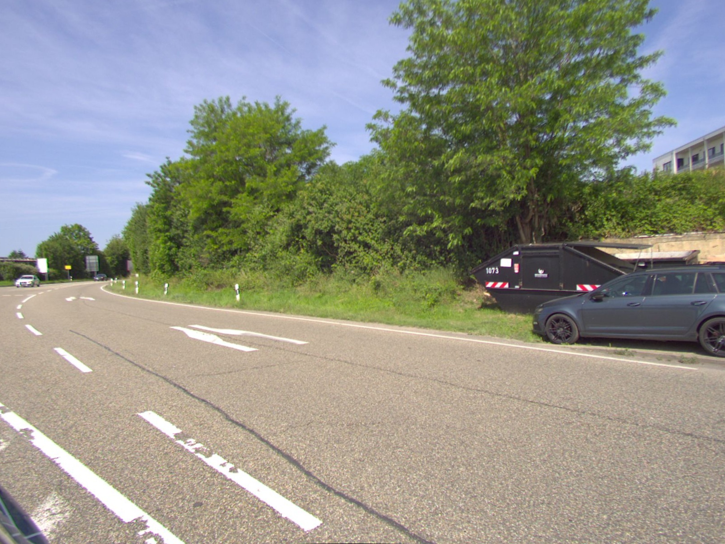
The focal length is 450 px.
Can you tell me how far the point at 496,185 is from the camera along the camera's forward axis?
1531cm

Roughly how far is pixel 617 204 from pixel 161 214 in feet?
100

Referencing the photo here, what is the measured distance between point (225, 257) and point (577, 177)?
21774 mm

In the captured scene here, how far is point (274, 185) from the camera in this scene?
26.7 metres

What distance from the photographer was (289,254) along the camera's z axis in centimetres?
2385

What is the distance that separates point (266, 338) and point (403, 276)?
8.12 m

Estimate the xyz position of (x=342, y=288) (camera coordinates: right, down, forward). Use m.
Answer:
(-0.84, 0.66, 18.94)

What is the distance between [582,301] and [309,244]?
15053 millimetres

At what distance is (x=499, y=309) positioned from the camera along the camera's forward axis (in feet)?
43.9

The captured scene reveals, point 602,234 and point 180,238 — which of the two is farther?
point 180,238

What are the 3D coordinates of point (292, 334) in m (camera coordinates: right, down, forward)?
(-1.75, 1.52, 11.23)

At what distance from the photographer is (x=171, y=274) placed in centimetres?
3604

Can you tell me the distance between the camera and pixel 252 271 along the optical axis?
87.6ft

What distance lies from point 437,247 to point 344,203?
5.01 meters

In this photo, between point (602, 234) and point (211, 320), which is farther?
point (602, 234)

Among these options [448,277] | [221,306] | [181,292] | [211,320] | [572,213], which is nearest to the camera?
[211,320]

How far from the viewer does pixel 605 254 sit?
42.0 feet

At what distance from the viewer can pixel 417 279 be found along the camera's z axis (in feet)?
53.5

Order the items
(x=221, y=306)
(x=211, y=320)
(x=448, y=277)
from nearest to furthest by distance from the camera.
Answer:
(x=211, y=320) → (x=448, y=277) → (x=221, y=306)

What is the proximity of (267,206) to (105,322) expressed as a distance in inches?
539

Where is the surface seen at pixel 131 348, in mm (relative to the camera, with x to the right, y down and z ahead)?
(-4855, 1558, 9399)

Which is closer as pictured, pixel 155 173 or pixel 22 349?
pixel 22 349

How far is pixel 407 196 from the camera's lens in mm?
16898
